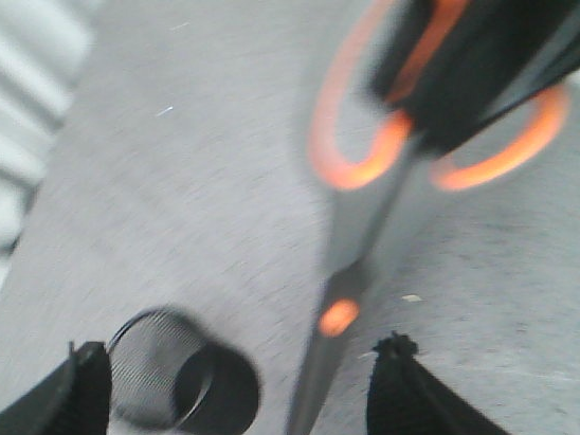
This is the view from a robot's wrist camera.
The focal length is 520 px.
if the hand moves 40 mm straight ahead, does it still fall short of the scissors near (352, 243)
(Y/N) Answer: Y
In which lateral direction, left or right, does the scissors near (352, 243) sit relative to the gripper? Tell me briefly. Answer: Looks like right.
